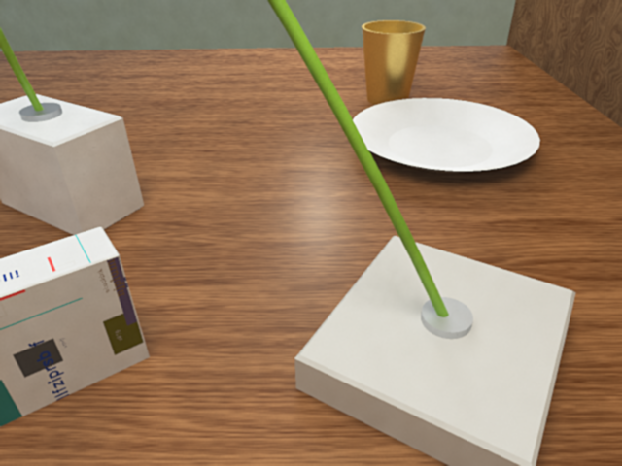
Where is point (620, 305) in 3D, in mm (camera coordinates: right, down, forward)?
(199, 47, 311)

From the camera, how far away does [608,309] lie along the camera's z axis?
0.308 m

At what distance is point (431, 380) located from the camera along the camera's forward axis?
23.1 cm

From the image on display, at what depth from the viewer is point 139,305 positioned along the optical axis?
316 millimetres

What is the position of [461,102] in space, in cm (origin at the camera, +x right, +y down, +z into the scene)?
(17.5, -15.2, 56.3)

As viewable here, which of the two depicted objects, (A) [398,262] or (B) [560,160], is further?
(B) [560,160]

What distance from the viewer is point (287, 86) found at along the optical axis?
0.683 m

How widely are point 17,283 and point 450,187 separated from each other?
0.347 meters

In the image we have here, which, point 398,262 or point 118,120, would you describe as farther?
point 118,120

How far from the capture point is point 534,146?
0.462 meters

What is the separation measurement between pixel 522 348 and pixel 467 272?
6.2 centimetres

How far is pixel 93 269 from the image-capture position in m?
0.232

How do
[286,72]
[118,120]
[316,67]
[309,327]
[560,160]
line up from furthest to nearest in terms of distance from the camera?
1. [286,72]
2. [560,160]
3. [118,120]
4. [309,327]
5. [316,67]

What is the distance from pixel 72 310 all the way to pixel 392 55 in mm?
466

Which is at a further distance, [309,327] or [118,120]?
[118,120]

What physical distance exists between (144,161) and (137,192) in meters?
0.097

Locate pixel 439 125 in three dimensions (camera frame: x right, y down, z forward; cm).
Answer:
(14.6, -12.2, 54.9)

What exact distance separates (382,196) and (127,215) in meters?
0.260

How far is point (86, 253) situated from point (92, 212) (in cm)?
15.0

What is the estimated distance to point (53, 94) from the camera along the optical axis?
0.667 metres

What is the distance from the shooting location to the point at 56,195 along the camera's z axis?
0.363m

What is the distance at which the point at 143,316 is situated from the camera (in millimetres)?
308

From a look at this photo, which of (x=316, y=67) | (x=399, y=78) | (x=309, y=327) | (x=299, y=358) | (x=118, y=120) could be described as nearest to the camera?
(x=316, y=67)
